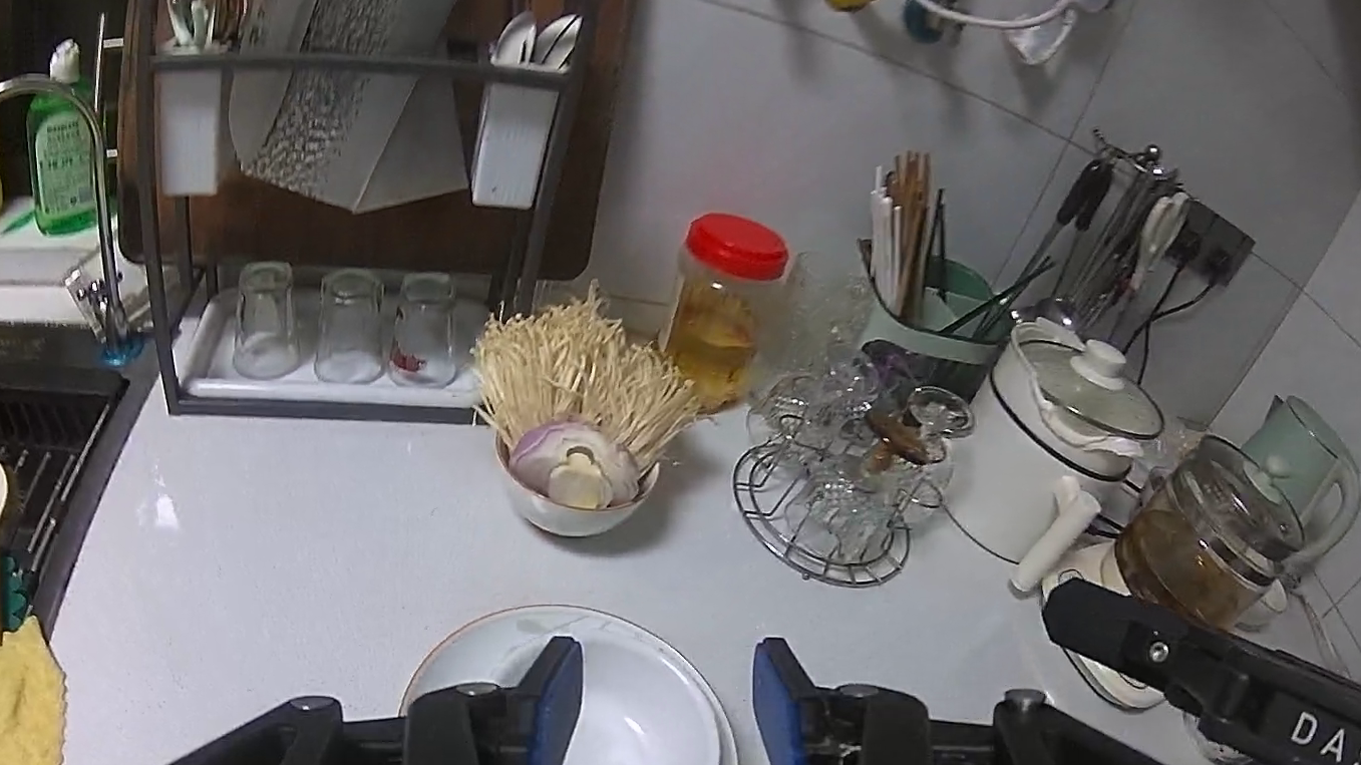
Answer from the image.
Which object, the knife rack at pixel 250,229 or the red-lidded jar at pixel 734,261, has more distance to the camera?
the red-lidded jar
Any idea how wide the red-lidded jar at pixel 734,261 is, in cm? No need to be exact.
9 cm
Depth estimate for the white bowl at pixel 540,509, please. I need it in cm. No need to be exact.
50 cm
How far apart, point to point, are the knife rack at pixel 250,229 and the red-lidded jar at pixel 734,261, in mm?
411 mm
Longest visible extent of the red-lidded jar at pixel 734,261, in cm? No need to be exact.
18 cm
